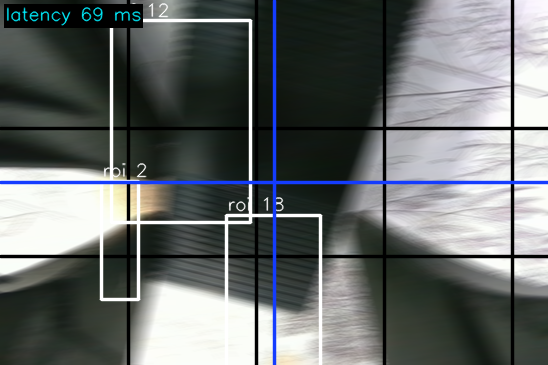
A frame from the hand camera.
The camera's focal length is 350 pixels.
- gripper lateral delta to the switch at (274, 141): right: 0.7 centimetres
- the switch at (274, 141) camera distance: 11.3 centimetres
